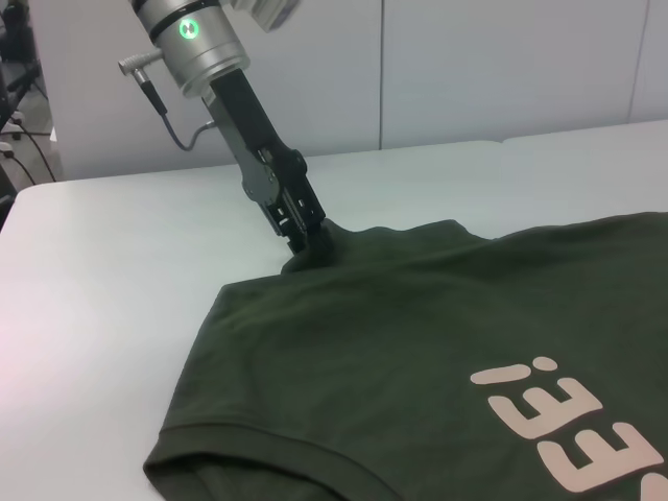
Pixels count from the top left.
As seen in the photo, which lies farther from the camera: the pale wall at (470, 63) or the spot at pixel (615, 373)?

pale wall at (470, 63)

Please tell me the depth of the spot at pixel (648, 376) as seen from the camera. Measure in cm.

37.4

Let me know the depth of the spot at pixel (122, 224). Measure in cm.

61.6

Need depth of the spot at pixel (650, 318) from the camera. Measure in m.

0.432

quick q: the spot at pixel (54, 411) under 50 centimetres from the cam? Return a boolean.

True

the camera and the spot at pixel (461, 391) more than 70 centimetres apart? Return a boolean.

False

